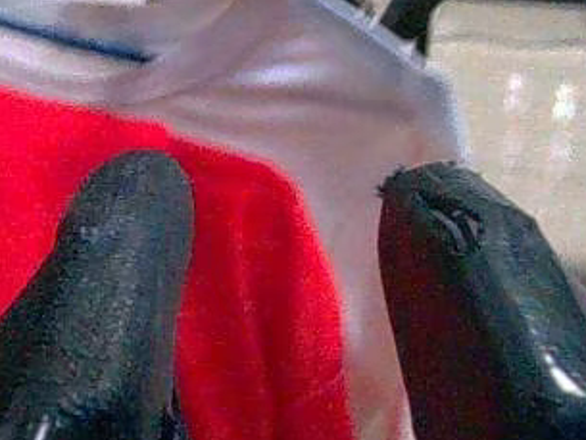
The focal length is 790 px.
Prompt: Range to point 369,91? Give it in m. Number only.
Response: 0.326

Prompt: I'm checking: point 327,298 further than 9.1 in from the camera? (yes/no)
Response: Yes.

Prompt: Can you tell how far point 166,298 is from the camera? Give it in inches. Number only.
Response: 3.0

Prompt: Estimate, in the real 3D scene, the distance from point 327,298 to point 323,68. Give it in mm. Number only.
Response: 94

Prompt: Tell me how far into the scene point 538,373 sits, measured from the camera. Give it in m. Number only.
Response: 0.067

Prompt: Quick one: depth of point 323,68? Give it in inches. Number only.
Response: 12.7

